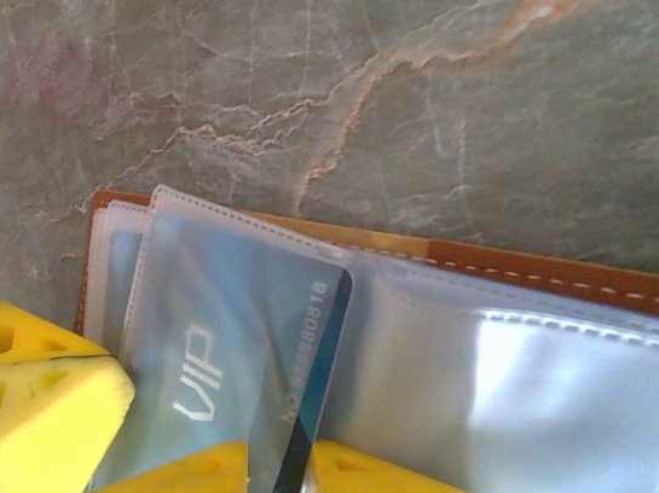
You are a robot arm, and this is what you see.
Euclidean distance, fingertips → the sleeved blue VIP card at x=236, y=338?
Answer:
26mm, roughly.
